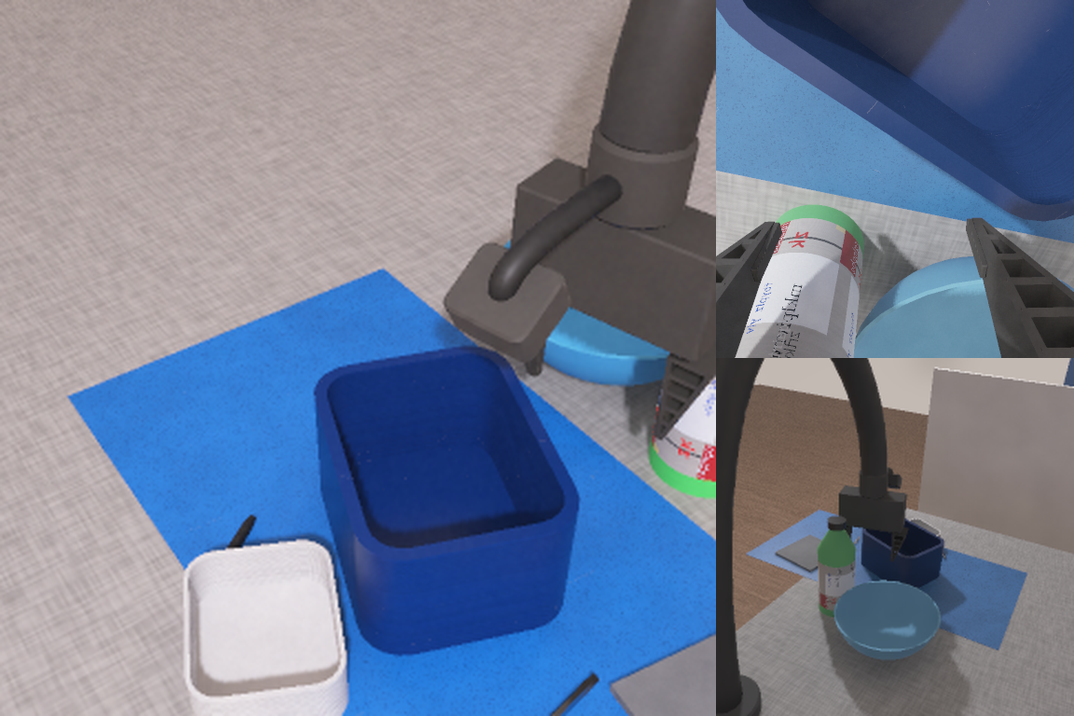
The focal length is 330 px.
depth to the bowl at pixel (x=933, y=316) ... 26.5 cm.
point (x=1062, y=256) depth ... 24.2 cm.
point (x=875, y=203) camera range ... 21.6 cm.
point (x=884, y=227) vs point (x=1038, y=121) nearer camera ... Point (x=1038, y=121).
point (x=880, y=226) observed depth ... 22.5 cm.
